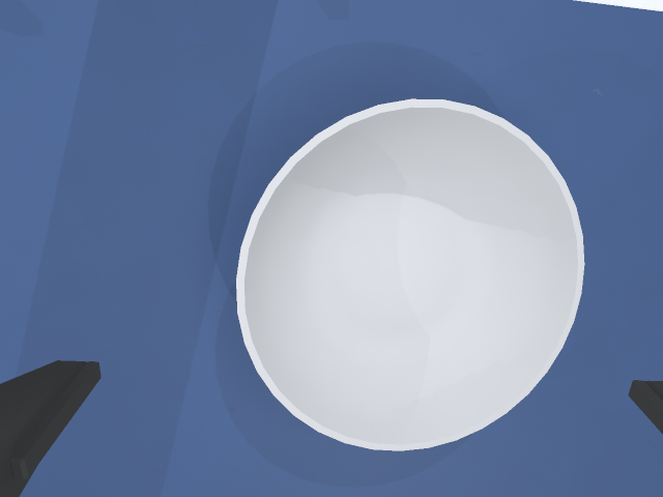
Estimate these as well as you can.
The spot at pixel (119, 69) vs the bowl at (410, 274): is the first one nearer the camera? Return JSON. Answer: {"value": true}
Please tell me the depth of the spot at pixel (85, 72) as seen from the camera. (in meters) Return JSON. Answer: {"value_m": 0.196}
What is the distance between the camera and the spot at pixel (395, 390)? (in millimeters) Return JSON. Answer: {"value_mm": 231}
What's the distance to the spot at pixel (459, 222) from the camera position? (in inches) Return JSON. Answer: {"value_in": 9.1}
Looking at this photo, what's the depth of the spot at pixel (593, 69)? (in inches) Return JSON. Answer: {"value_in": 9.2}
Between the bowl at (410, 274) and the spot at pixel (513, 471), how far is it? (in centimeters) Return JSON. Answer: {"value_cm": 13.1}
